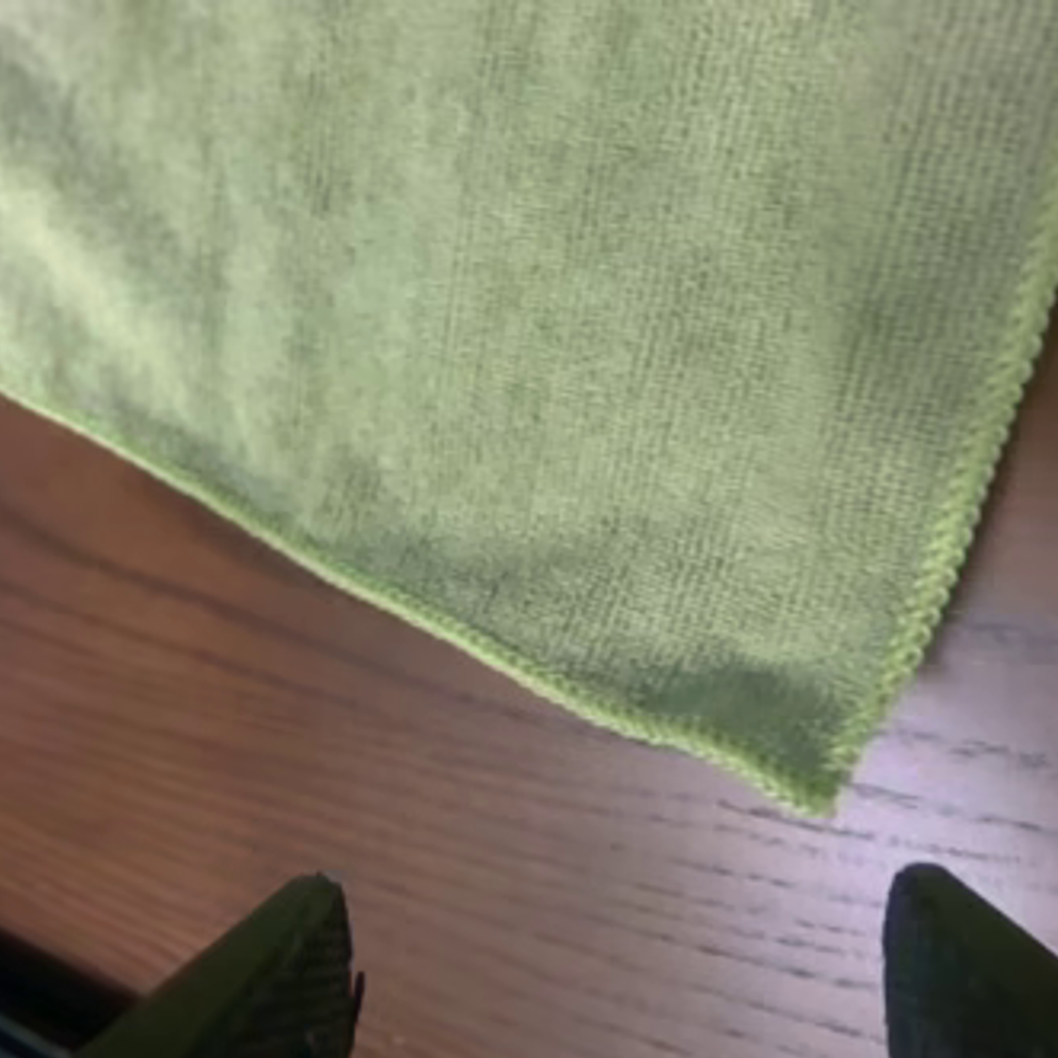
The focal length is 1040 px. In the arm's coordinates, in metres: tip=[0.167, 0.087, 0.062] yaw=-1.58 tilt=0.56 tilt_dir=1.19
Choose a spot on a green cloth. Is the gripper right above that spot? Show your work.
Green cloth: pixel (541, 289)
Going straight down, the gripper lands at: (856, 697)
Error right in the image ≈ -0.058 m
Error up in the image ≈ 0.061 m
Image right, in the arm's axes = (cos(yaw), sin(yaw)) = (cos(-1.58), sin(-1.58)) = (-0.009, -1.000)
Image up, in the arm's axes = (-sin(yaw), cos(yaw)) = (1.000, -0.009)
Move = error right * image right + error up * image up = -0.058 * (-0.009, -1.000) + 0.061 * (1.000, -0.009) = (0.062, 0.057) m
New position = tip + move = (0.167, 0.087) + (0.062, 0.057) = (0.229, 0.144) m
Length of the move = sqrt(0.062^2 + 0.057^2) = 0.084 m
Lined up (within 0.02 m)? 0.084 >= 0.02, so no
